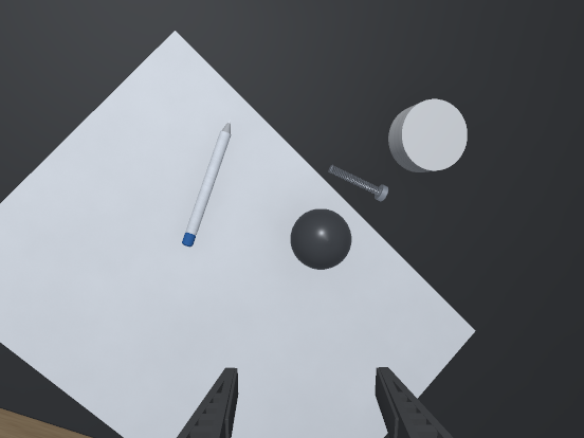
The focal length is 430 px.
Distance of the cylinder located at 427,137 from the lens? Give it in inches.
That's 11.4 in.
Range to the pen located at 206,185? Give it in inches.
The depth is 10.9 in.
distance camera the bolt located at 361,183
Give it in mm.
It's about 298 mm away.
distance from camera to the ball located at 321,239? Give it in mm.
Around 261 mm.
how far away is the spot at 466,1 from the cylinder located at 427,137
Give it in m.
Close to 0.111 m.
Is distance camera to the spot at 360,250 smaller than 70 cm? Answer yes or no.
Yes
